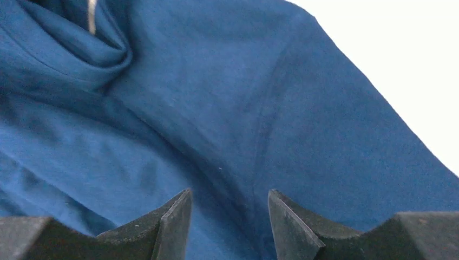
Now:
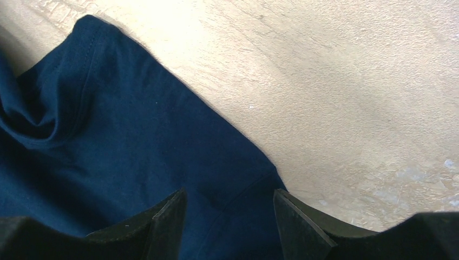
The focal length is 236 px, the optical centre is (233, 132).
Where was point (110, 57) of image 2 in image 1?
out of view
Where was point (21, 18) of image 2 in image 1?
out of view
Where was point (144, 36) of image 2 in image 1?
out of view
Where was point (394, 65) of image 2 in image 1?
out of view
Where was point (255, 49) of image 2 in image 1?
out of view
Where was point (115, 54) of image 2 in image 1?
out of view
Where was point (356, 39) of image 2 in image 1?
out of view
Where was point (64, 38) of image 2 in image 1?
out of view
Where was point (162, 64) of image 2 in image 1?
out of view
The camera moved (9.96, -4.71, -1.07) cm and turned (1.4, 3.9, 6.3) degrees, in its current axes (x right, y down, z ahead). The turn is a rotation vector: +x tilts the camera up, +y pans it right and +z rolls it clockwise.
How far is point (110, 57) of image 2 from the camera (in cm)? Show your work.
In image 1: out of view, so can't triangulate
Estimated depth ≈ 15.2 cm
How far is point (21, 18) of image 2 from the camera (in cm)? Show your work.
In image 1: out of view, so can't triangulate
Estimated depth ≈ 15.9 cm
